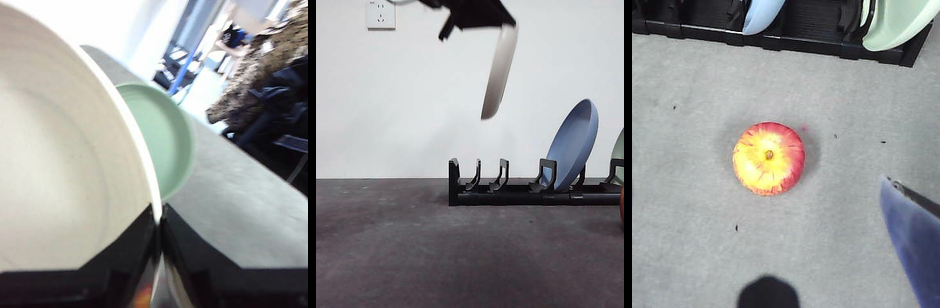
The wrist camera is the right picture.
Q: What's the camera depth reading for the apple @ (769,159)?
A: The image puts the apple @ (769,159) at a depth of 0.340 m.
Q: How far does the apple @ (769,159) sit to either side of the jaws?
A: The side-to-side move that centers the gripper on the apple @ (769,159) is 0.005 m right.
